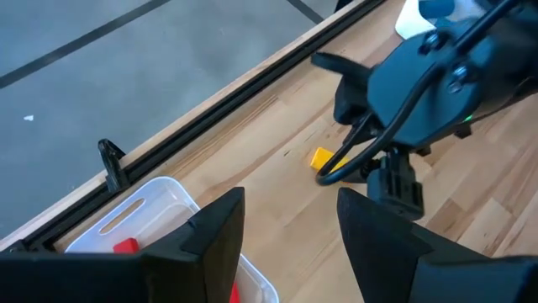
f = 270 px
[request] Which direction, right or left as seen by the camera, moves the yellow block @ (x=318, y=158) horizontally farther from the red block @ (x=128, y=247)? Format: JSON
[reply] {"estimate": "right"}
[request] After turning the image 90 degrees clockwise, is the yellow block @ (x=318, y=158) below or above the red block @ (x=128, y=247)? Format: JSON
[reply] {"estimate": "below"}
